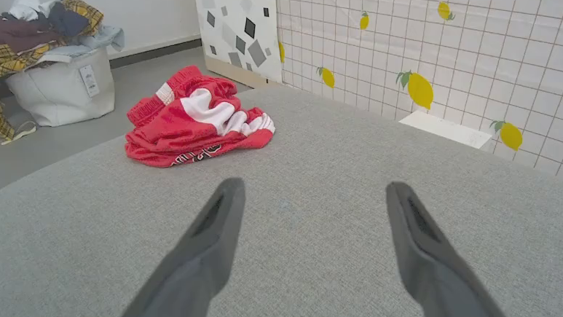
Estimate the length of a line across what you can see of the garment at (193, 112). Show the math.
Actual size ≈ 11.2 cm
Edge pixels: (184, 67), (204, 159)
Size in the image = √((204 - 184)² + (159 - 67)²) = 94 px
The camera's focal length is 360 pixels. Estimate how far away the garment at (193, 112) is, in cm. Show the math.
Depth = focal length × actual size / size in the image = 360 × 11.2 / 94 = 42.9 cm
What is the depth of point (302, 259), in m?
0.291
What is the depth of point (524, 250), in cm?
29.3
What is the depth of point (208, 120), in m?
0.418
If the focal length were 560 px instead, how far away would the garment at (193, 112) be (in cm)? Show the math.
Depth = focal length × actual size / size in the image = 560 × 11.2 / 94 = 66.7 cm
